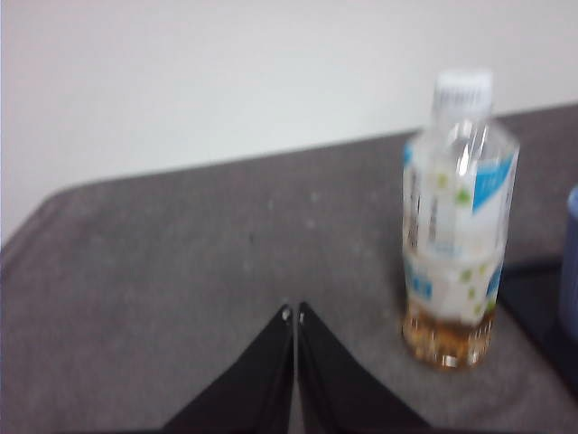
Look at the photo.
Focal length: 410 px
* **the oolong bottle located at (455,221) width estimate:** 6.1 cm
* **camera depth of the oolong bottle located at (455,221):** 22.9 cm
